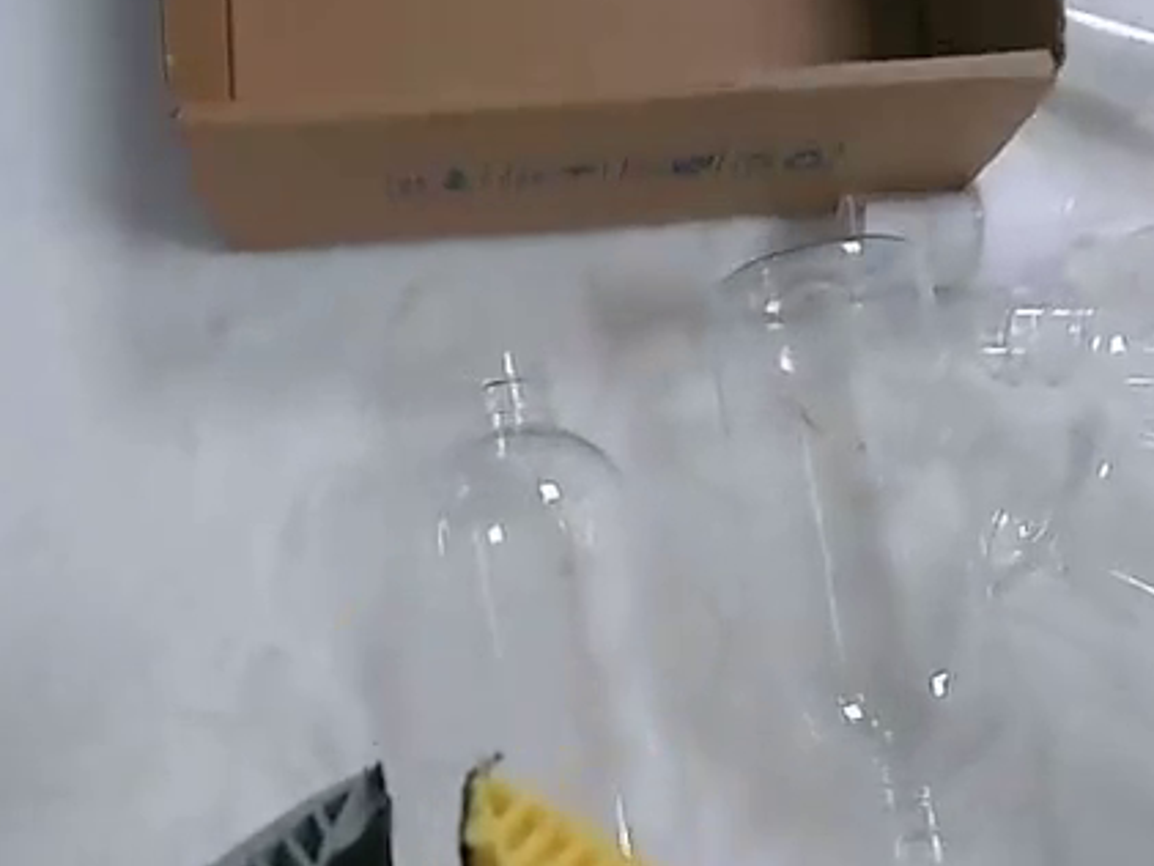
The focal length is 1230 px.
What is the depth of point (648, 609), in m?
0.26
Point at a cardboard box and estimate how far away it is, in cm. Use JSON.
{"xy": [609, 160], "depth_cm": 24.7}
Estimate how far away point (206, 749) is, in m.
0.25
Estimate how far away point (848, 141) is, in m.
0.25
